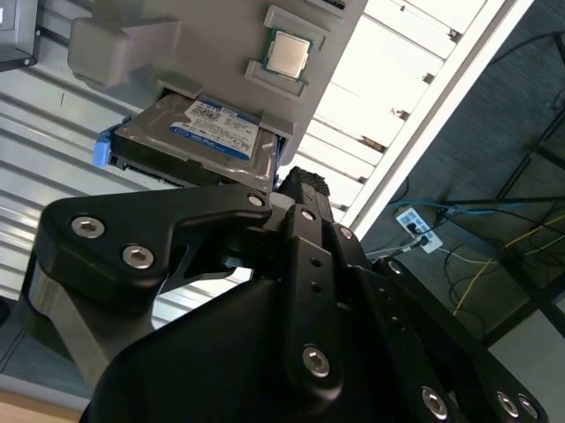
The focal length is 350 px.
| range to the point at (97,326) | 0.069m |
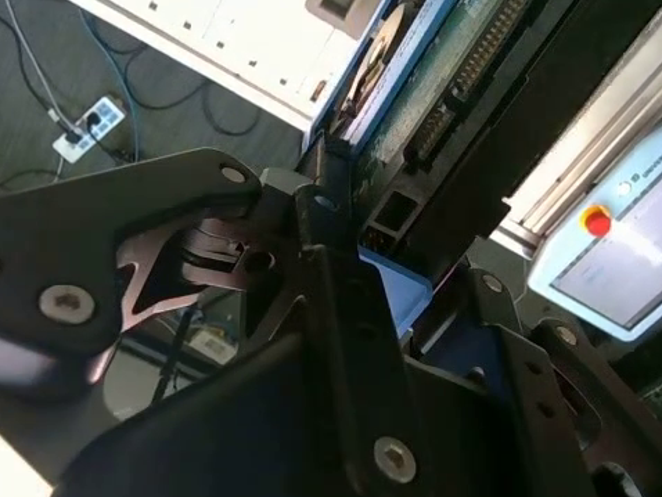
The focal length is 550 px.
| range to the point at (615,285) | 0.726m |
